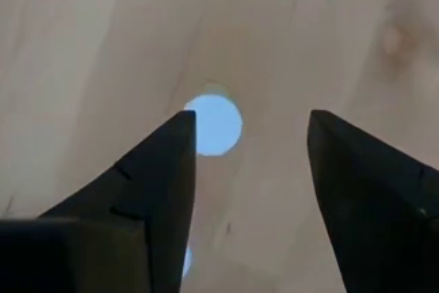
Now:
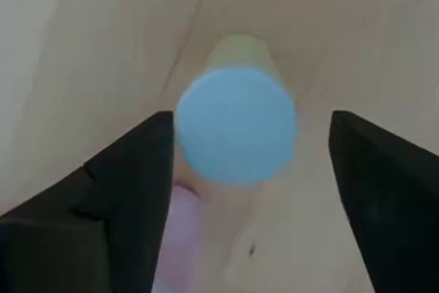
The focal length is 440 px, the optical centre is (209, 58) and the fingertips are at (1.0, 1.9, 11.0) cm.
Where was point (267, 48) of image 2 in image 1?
[228, 90]
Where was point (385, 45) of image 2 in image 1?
[298, 88]
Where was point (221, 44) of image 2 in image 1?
[200, 88]
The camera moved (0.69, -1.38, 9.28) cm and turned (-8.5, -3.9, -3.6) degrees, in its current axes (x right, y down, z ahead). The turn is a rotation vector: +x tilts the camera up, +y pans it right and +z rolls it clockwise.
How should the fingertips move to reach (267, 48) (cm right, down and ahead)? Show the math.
Same point in image 1: (228, 90)
Lens distortion: small
Corrected for the turn = (228, 90) rotated by (8.5, 3.9, 3.6) degrees = (258, 27)
Parallax in y = 27 − 48 = -21 px
Pixels from centre = 27 − 58 = -31 px
Depth = (focal length × move down − pixels from centre × move ahead) / parallax = (440 × (-1.38) − (-31) × 9.28) / (-21) = (-607.2 − (-287.68)) / (-21) = -319.52 / (-21) = 15.2 cm
Right of the camera = (x − centre x) × depth / focal length = (267 − 209) × 15.2 / 440 = 2.0 cm
Down from the camera = (y − centre y) × depth / focal length = (48 − 58) × 15.2 / 440 = -0.3 cm
Offset = (right, down, depth) − fingertips = (2.0, -0.3, 15.2) − (1.0, 1.9, 11.0) = (1.0, -2.2, 4.2) cm
Would the fingertips close on that exact spot? no
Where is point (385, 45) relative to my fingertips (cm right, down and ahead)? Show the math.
Same point in image 1: (298, 88)
Lens distortion: small
Corrected for the turn = (298, 88) rotated by (8.5, 3.9, 3.6) degrees = (330, 29)
Parallax in x = 330 − 385 = -55 px
Pixels from centre = 330 − 209 = 121 px
Depth = (focal length × move right − pixels from centre × move ahead) / parallax = (440 × 0.69 − 121 × 9.28) / (-55) = (303.6 − 1122.88) / (-55) = -819.28 / (-55) = 14.9 cm
Right of the camera = (x − centre x) × depth / focal length = (385 − 209) × 14.9 / 440 = 6.0 cm
Down from the camera = (y − centre y) × depth / focal length = (45 − 58) × 14.9 / 440 = -0.4 cm
Offset = (right, down, depth) − fingertips = (6.0, -0.4, 14.9) − (1.0, 1.9, 11.0) = (5.0, -2.3, 3.9) cm
Would the fingertips close on that exact spot? no
